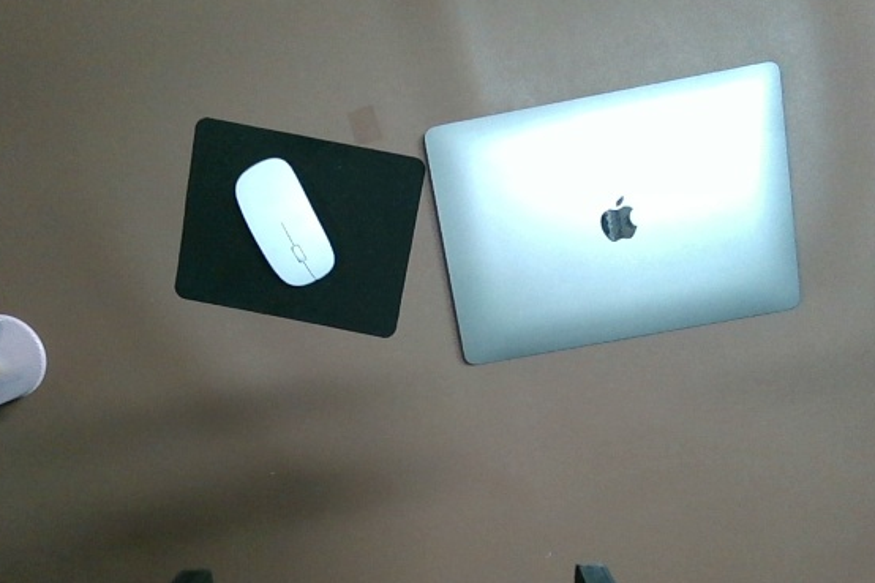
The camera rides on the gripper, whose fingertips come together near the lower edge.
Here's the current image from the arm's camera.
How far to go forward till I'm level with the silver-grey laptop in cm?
37.9 cm
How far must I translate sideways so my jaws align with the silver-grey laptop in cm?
right: 17.7 cm
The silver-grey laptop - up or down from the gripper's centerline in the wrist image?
up
